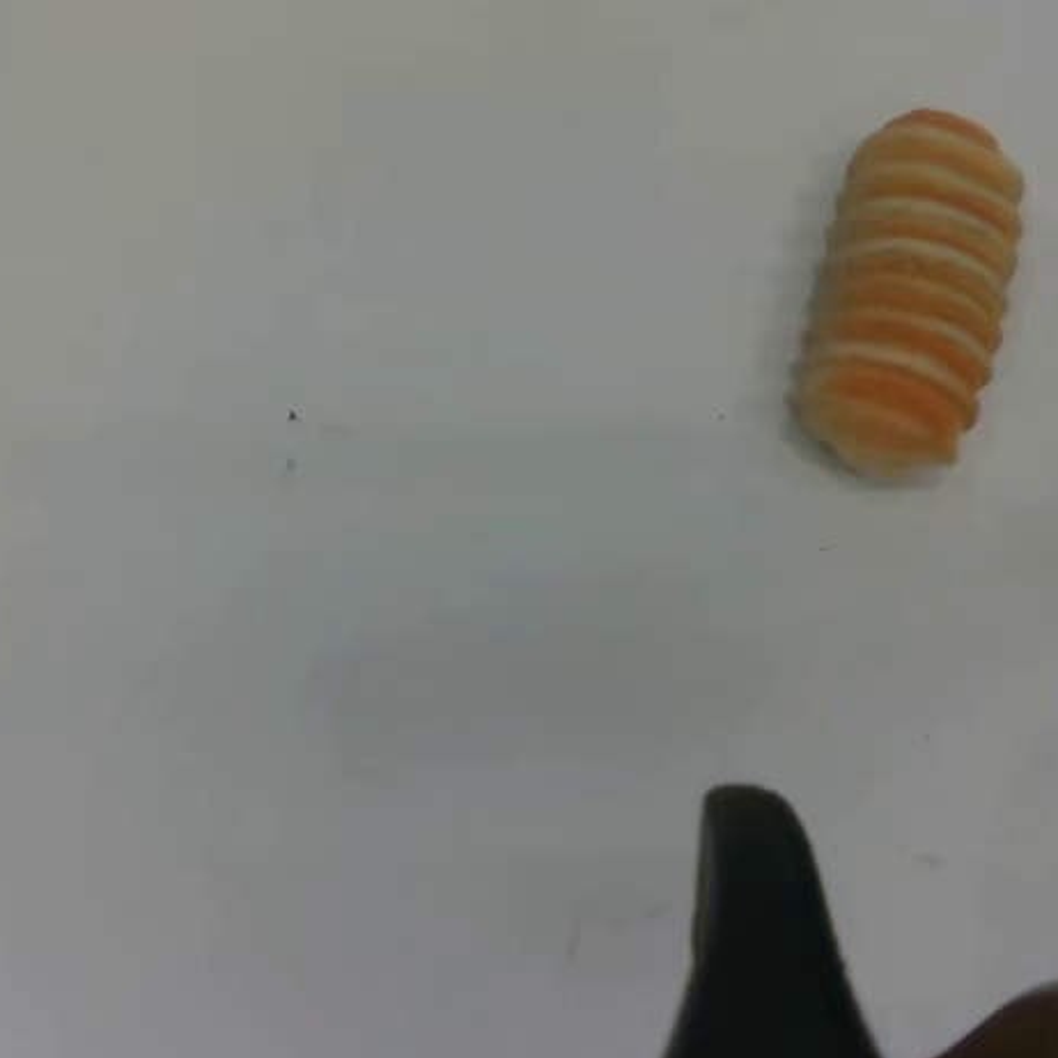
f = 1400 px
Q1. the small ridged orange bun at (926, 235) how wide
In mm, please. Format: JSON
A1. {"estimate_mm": 62}

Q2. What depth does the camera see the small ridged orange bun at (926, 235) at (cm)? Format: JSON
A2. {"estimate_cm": 47.9}

